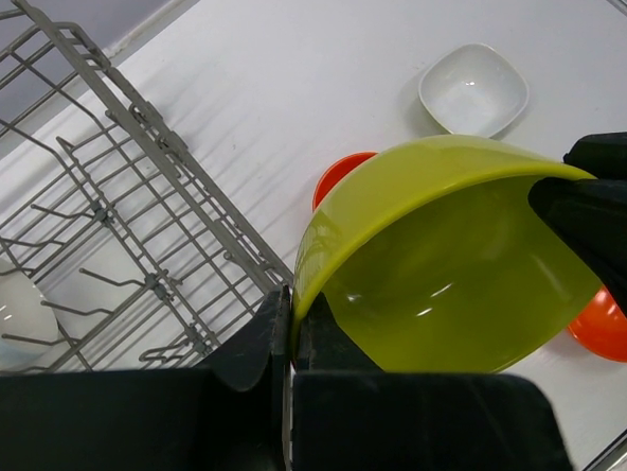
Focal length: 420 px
Question: If I'm looking through this camera, how far away is pixel [572, 360]? (Unit: m)
Answer: 0.420 m

Question: Give the 3D distance separating the held bowl at pixel [443, 274] and pixel [506, 169]. (Unit: m)
Answer: 0.094 m

Question: What's the straight distance from pixel [12, 125] over to pixel [363, 310]? (Unit: m)
Answer: 0.458 m

